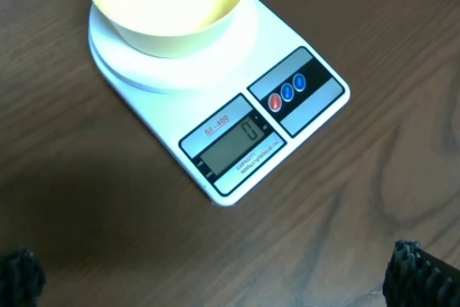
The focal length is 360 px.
How far left/right must the TCP travel to sit in line with the display at (244, 135)?
Answer: Right: 22 millimeters.
How far left/right must the TCP travel to sit in line with the scale at (232, 102)?
Answer: Right: 12 millimeters.
how far is the display at (244, 135) in front of gripper along the direction its pointing
Answer: 185 millimeters.
